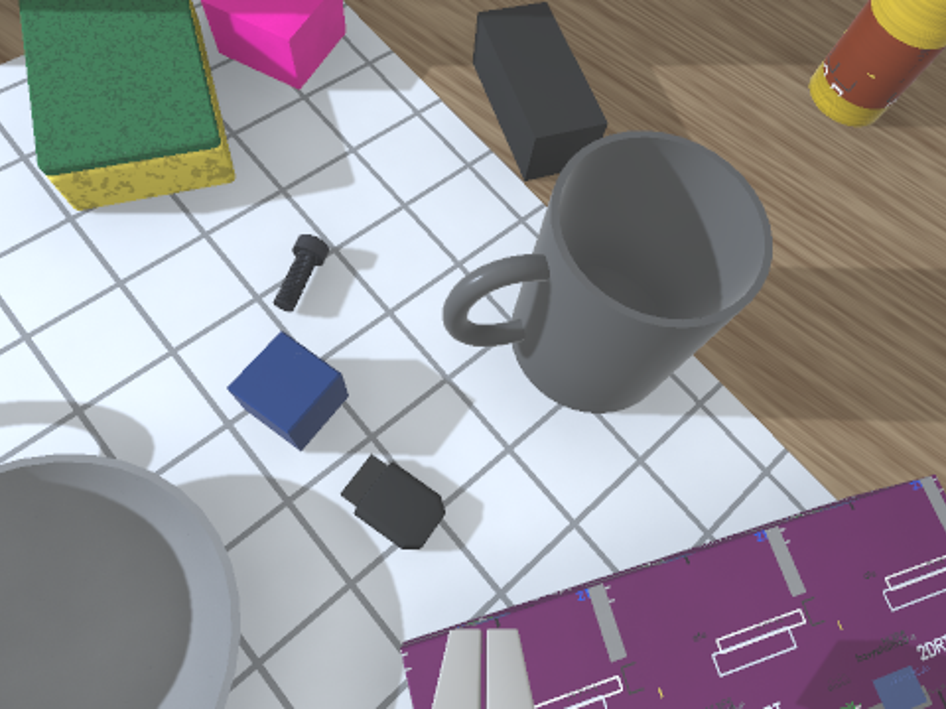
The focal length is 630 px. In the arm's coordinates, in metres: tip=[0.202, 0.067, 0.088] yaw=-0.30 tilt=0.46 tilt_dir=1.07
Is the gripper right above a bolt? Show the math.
Bolt: pixel (300, 270)
Where the gripper would land: (464, 655)
Error right in the picture ≈ -0.077 m
Error up in the picture ≈ 0.158 m
Picture right, in the arm's axes = (cos(yaw), sin(yaw)) = (cos(-0.30), sin(-0.30)) = (0.955, -0.296)
Picture up, in the arm's axes = (-sin(yaw), cos(yaw)) = (0.296, 0.955)
Move = error right × picture right + error up × picture up = -0.077 × (0.955, -0.296) + 0.158 × (0.296, 0.955) = (-0.027, 0.174) m
New position = tip + move = (0.202, 0.067) + (-0.027, 0.174) = (0.175, 0.241) m
Distance to move = √((-0.027)² + 0.174²) = 0.176 m
Lined up (within 0.02 m)? 0.176 ≥ 0.02, so no
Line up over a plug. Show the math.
Plug: pixel (395, 503)
Where the gripper would land: (464, 655)
Error right in the picture ≈ -0.027 m
Error up in the picture ≈ 0.054 m
Picture right, in the arm's axes = (cos(yaw), sin(yaw)) = (cos(-0.30), sin(-0.30)) = (0.955, -0.296)
Picture up, in the arm's axes = (-sin(yaw), cos(yaw)) = (0.296, 0.955)
Move = error right × picture right + error up × picture up = -0.027 × (0.955, -0.296) + 0.054 × (0.296, 0.955) = (-0.010, 0.060) m
New position = tip + move = (0.202, 0.067) + (-0.010, 0.060) = (0.192, 0.127) m
Distance to move = √((-0.010)² + 0.060²) = 0.061 m
Lined up before the move (within 0.02 m)? 0.061 ≥ 0.02, so no
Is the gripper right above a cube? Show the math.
Cube: pixel (290, 390)
Where the gripper would land: (464, 655)
Error right in the picture ≈ -0.070 m
Error up in the picture ≈ 0.095 m
Picture right, in the arm's axes = (cos(yaw), sin(yaw)) = (cos(-0.30), sin(-0.30)) = (0.955, -0.296)
Picture up, in the arm's axes = (-sin(yaw), cos(yaw)) = (0.296, 0.955)
Move = error right × picture right + error up × picture up = -0.070 × (0.955, -0.296) + 0.095 × (0.296, 0.955) = (-0.039, 0.111) m
New position = tip + move = (0.202, 0.067) + (-0.039, 0.111) = (0.163, 0.178) m
Distance to move = √((-0.039)² + 0.111²) = 0.118 m
Lined up (within 0.02 m)? 0.118 ≥ 0.02, so no
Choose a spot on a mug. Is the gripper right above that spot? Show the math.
Mug: pixel (643, 253)
Where the gripper would land: (464, 655)
Error right in the picture ≈ 0.082 m
Error up in the picture ≈ 0.171 m
Picture right, in the arm's axes = (cos(yaw), sin(yaw)) = (cos(-0.30), sin(-0.30)) = (0.955, -0.296)
Picture up, in the arm's axes = (-sin(yaw), cos(yaw)) = (0.296, 0.955)
Move = error right × picture right + error up × picture up = 0.082 × (0.955, -0.296) + 0.171 × (0.296, 0.955) = (0.129, 0.139) m
New position = tip + move = (0.202, 0.067) + (0.129, 0.139) = (0.331, 0.206) m
Distance to move = √(0.129² + 0.139²) = 0.190 m
Lined up (within 0.02 m)? 0.190 ≥ 0.02, so no
